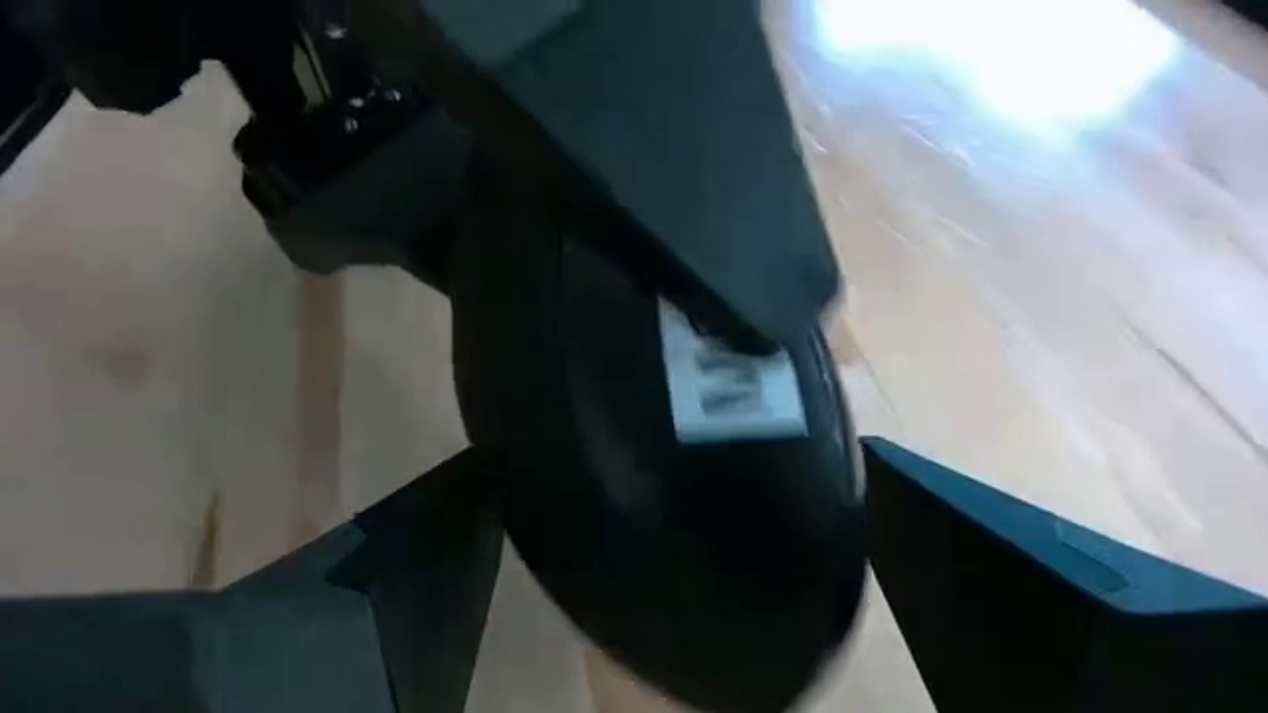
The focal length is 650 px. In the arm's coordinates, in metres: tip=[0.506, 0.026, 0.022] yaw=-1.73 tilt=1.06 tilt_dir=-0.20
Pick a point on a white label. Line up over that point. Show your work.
White label: pixel (732, 383)
Spot straight below the gripper: (697, 468)
Gap right in the picture ≈ -0.004 m
Gap up in the picture ≈ -0.015 m (measured parallel to the ground, though from here the point appears above the landing spot)
Picture right, in the arm's axes = (cos(yaw), sin(yaw)) = (cos(-1.73), sin(-1.73)) = (-0.159, -0.987)
Picture up, in the arm's axes = (-sin(yaw), cos(yaw)) = (0.987, -0.159)
Move = gap right * picture right + gap up * picture up = -0.004 * (-0.159, -0.987) + (-0.015) * (0.987, -0.159) = (-0.014, 0.006) m
New position = tip + move = (0.506, 0.026) + (-0.014, 0.006) = (0.492, 0.032) m
Distance to move = sqrt((-0.014)^2 + 0.006^2) = 0.015 m
Lined up before moving (within 0.02 m)? 0.015 < 0.02, so yes
